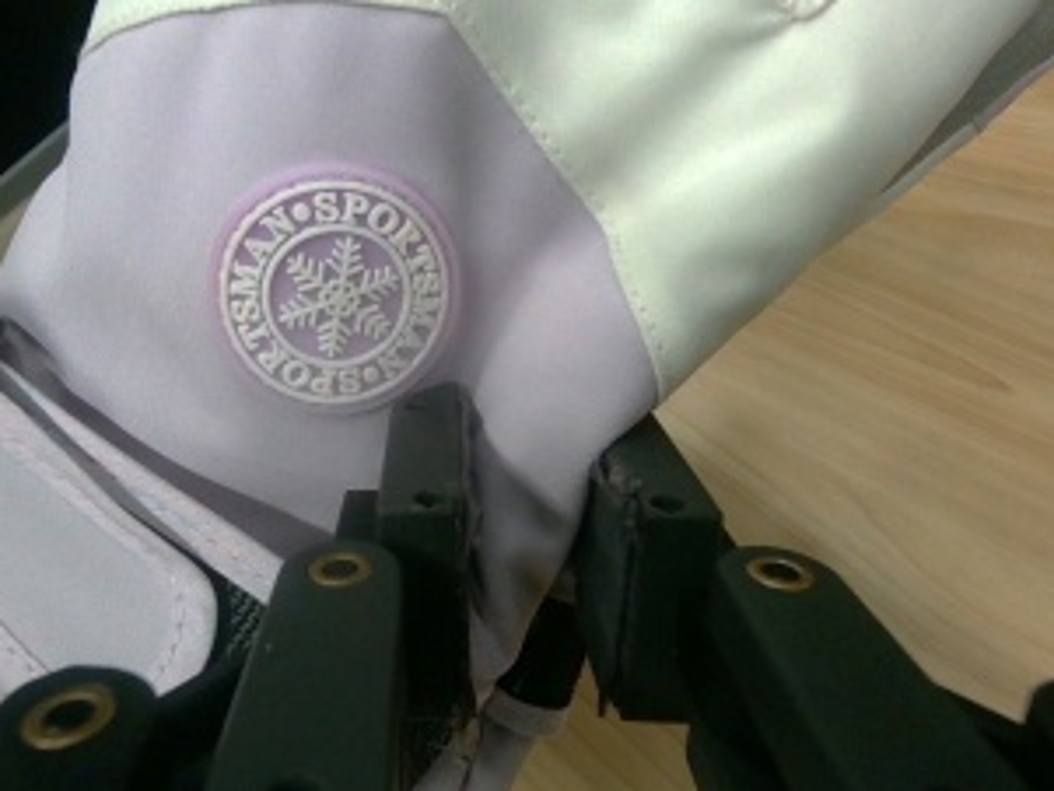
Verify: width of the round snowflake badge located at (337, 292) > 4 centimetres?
No

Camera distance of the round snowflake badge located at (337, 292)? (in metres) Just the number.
0.084

